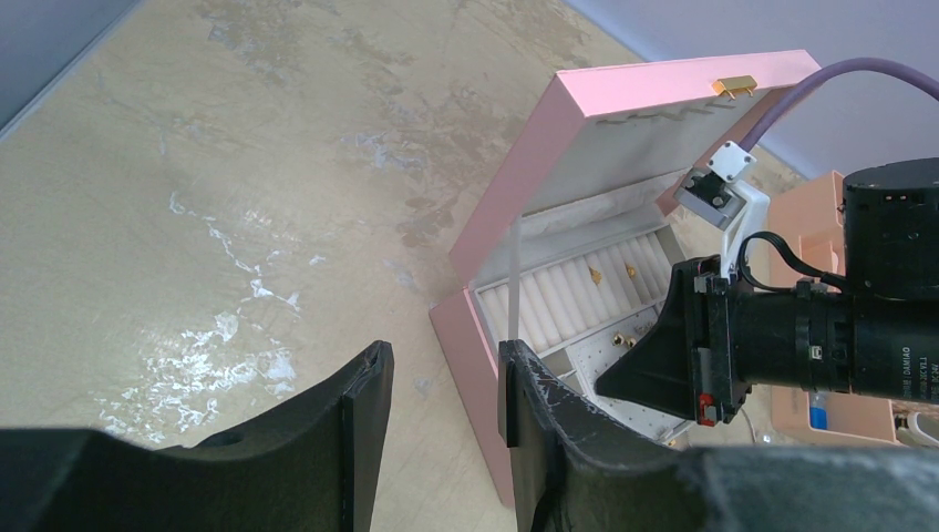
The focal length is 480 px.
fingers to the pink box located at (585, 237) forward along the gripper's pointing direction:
210mm.
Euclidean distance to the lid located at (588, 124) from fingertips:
122mm.
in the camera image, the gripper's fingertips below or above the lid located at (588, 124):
Below.
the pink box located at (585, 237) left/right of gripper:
Right.
